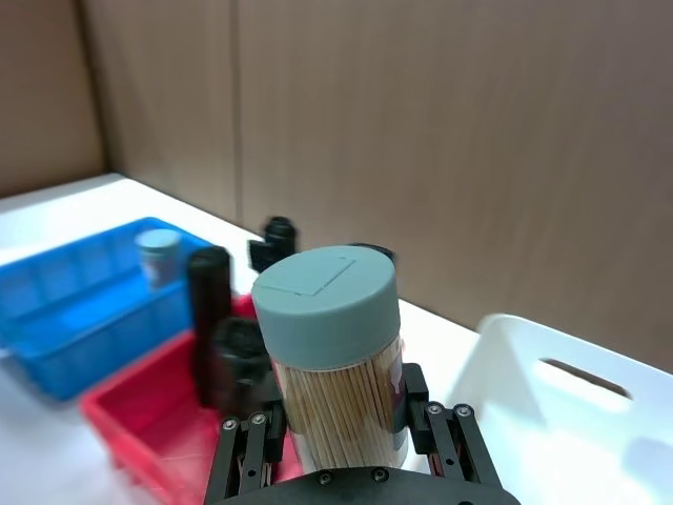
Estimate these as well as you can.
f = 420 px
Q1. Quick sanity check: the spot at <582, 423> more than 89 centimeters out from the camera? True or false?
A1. false

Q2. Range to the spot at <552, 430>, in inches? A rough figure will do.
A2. The spot at <552, 430> sits about 16 inches away.

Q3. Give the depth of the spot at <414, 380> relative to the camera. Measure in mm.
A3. About 146 millimeters from the camera.

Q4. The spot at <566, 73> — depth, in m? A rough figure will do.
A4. I'd estimate 0.39 meters.

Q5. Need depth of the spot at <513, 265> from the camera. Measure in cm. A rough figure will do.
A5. Approximately 49 centimeters.

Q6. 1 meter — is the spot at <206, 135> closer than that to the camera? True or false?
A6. true

